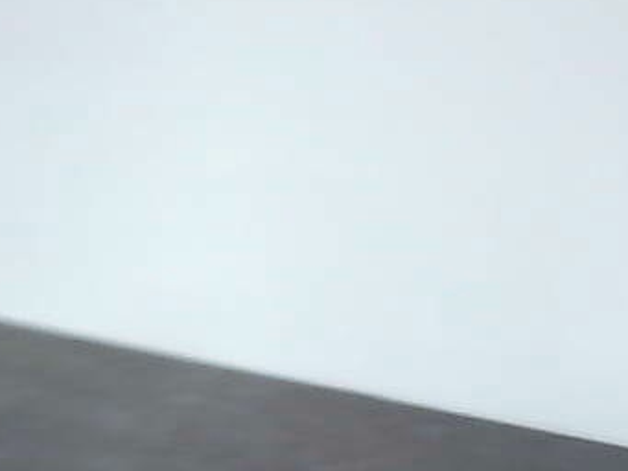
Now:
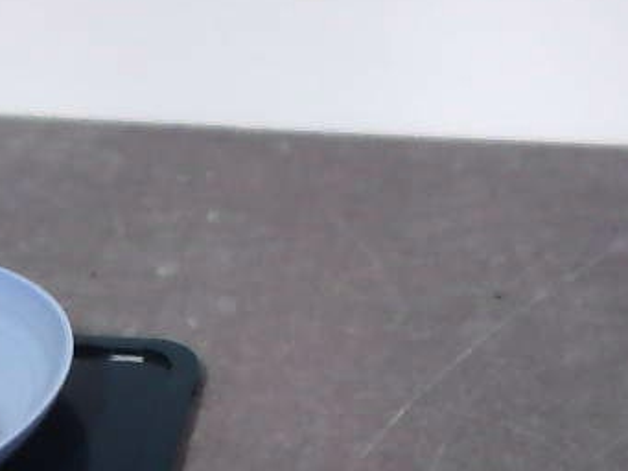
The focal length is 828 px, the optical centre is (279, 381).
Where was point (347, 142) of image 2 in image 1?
[492, 438]
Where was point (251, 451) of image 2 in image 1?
out of view
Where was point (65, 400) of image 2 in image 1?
out of view
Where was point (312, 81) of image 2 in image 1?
[466, 374]
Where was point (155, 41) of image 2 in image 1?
[325, 321]
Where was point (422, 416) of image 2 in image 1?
out of view
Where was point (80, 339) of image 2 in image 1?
out of view
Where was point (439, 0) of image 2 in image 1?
[601, 326]
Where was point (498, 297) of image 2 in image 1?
out of view
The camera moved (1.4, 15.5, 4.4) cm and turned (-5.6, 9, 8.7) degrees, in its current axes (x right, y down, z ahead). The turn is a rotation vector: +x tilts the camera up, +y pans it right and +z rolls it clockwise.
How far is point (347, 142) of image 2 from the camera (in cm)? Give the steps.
Same point in image 1: (492, 438)
Lens distortion: small
Corrected for the turn = (492, 438) rotated by (5.6, -9, -8.7) degrees = (358, 334)
Disparity in y = 334 − 142 = 192 px
Pixels from centre = 334 − 381 = -47 px
Depth = (focal length × move down − pixels from centre × move ahead) ÷ disparity = (828 × 15.5 − (-47) × 4.4) ÷ 192 = (12834 − (-206.8)) ÷ 192 = 13040.8 ÷ 192 = 67.9 cm
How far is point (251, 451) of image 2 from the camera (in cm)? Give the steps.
Same point in image 1: out of view, so can't triangulate
Estimated depth ≈ 33.5 cm
